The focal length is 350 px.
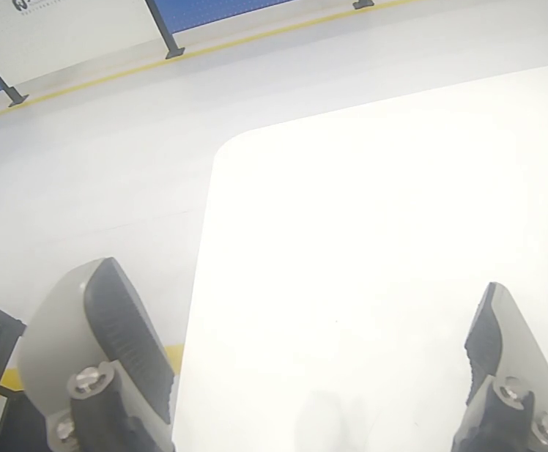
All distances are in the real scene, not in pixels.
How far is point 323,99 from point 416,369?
5.896ft

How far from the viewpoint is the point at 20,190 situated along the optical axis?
2.056 metres

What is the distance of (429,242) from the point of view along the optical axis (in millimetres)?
291

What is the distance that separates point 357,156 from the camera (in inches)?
15.52

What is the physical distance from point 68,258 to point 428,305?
5.277 ft

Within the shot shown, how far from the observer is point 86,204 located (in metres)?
1.769

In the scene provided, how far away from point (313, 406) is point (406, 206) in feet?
0.655

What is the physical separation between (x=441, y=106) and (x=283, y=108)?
1.554m

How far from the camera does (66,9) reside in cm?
264.9

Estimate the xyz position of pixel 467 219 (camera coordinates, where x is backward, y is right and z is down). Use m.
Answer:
(-0.296, 0.171, -0.007)

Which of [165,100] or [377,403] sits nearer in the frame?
[377,403]

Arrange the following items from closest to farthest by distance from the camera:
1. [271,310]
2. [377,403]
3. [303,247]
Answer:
[377,403] < [271,310] < [303,247]

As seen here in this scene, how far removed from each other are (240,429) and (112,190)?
1757mm

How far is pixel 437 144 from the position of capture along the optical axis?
14.56 inches

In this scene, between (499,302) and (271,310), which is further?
(271,310)

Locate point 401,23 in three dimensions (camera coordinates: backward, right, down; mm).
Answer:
(-2242, 799, -1272)

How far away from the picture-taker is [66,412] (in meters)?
0.077

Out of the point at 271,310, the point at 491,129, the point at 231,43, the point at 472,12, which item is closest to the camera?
the point at 271,310

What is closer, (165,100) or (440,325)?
(440,325)

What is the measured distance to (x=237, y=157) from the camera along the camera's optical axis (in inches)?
17.96

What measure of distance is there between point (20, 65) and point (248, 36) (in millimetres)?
1774

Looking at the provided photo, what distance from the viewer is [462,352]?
0.723 feet

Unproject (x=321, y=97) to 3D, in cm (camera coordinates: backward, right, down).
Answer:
(-187.7, 24.6, -66.2)
